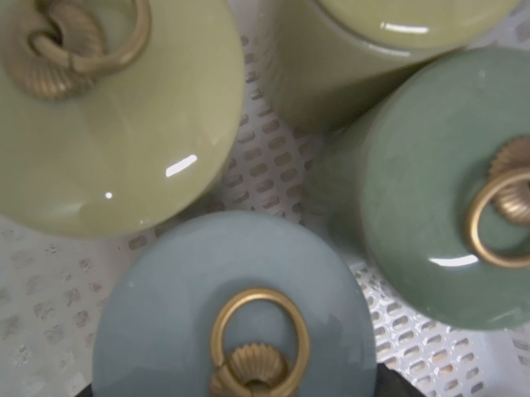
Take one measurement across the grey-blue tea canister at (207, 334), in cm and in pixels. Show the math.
True size: about 7.5 cm
Opposite edges: (97, 334), (372, 334)
Size in pixels = 372 - 97 = 275 px
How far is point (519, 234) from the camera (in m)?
0.08
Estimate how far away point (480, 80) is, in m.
0.08
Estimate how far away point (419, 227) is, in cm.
7.9
